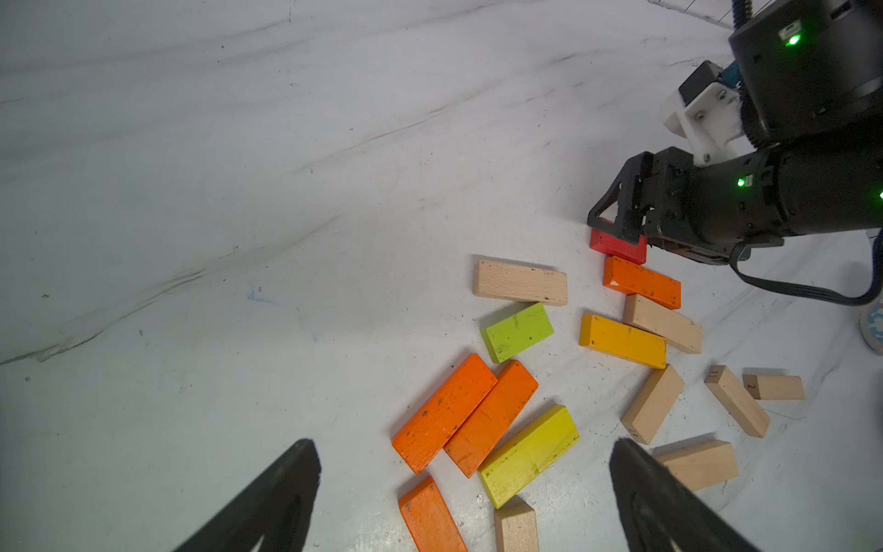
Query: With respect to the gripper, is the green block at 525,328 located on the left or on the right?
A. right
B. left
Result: A
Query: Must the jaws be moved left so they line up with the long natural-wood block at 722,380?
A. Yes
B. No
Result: B
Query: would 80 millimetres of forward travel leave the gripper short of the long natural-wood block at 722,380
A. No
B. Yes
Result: B
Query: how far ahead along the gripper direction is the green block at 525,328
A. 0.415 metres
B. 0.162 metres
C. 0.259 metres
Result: B
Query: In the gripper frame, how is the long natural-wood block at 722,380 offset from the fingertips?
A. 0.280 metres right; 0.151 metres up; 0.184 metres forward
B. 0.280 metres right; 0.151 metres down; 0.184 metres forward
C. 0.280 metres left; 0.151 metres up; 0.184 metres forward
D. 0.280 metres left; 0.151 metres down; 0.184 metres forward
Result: B
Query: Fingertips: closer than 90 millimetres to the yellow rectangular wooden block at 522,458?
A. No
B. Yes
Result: A
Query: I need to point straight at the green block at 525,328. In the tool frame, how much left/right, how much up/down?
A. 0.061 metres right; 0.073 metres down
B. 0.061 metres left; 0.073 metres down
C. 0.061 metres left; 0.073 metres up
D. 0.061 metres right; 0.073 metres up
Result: A
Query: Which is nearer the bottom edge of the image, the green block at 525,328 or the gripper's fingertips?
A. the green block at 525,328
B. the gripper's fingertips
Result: B
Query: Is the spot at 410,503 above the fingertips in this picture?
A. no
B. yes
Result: A
